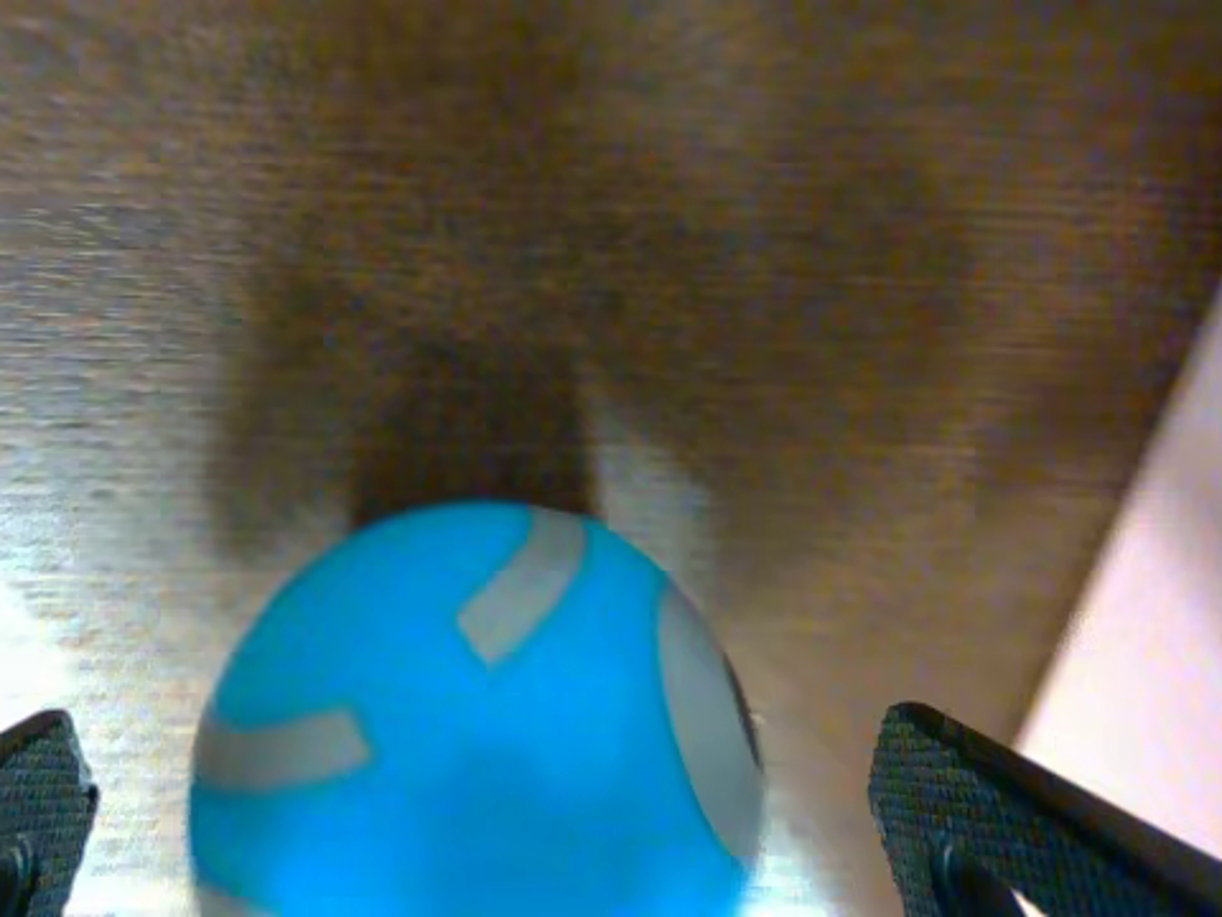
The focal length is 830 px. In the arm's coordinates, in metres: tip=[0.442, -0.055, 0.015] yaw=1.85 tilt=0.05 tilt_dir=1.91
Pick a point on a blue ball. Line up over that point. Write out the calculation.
Blue ball: pixel (477, 752)
Spot straight below the gripper: (474, 614)
Gap right in the image ≈ -0.001 m
Gap up in the image ≈ 0.023 m (as if seen from straight overhead; perspective puts the point's pixel below the landing spot)
Image right, in the arm's axes = (cos(yaw), sin(yaw)) = (cos(1.85), sin(1.85)) = (-0.276, 0.961)
Image up, in the arm's axes = (-sin(yaw), cos(yaw)) = (-0.961, -0.276)
Move = gap right × image right + gap up × image up = -0.001 × (-0.276, 0.961) + 0.023 × (-0.961, -0.276) = (-0.022, -0.007) m
Goal = tip + move = (0.442, -0.055) + (-0.022, -0.007) = (0.420, -0.062) m
Distance to move = √((-0.022)² + (-0.007)²) = 0.023 m
Already lined up (within 0.02 m)? 0.023 ≥ 0.02, so no
